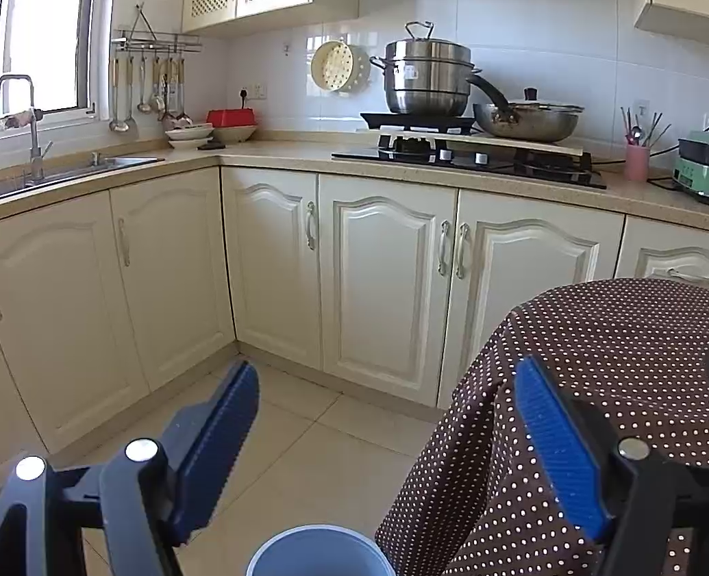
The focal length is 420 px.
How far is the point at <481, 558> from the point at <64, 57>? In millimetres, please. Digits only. 1938
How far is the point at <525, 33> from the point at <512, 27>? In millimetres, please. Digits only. 53
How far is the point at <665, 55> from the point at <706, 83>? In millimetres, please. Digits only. 175
